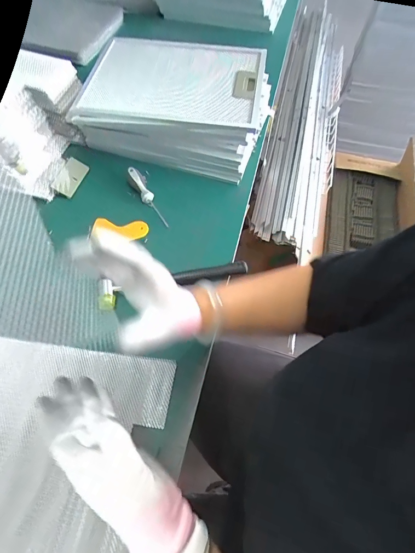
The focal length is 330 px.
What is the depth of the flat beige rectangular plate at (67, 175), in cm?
66.3
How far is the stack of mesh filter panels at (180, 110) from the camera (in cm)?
68.6
